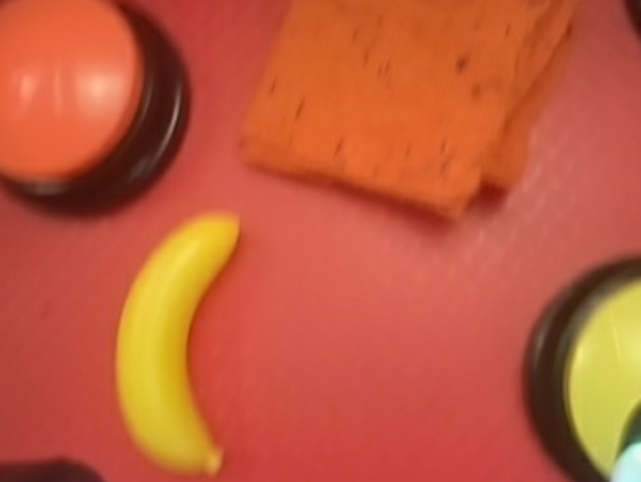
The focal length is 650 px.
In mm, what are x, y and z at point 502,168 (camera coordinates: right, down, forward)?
(60, -25, 214)

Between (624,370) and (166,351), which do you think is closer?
(624,370)

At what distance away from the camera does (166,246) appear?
0.776 ft

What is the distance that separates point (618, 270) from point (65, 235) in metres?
0.21

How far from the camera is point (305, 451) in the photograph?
234mm

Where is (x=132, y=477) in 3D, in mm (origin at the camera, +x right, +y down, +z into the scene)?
(-70, 88, 242)

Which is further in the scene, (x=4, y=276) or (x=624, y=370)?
(x=4, y=276)

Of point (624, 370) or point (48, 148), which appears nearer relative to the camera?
point (624, 370)

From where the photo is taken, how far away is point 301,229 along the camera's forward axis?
246mm

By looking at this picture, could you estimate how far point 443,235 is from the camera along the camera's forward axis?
238 millimetres

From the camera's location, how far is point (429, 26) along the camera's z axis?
0.737ft

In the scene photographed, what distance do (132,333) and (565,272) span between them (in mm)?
155

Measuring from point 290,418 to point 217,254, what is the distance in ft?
0.21

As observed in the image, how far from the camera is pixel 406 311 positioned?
0.24 meters

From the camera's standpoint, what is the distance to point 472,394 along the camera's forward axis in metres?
0.23

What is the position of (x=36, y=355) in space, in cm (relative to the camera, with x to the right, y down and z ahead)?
(-11.0, 4.4, 25.5)

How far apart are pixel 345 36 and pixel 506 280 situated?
10.6 cm

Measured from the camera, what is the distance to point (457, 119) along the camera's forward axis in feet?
0.69

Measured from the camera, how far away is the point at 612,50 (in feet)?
0.78

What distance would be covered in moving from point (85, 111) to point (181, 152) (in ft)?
0.12

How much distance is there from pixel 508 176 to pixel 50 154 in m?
0.16
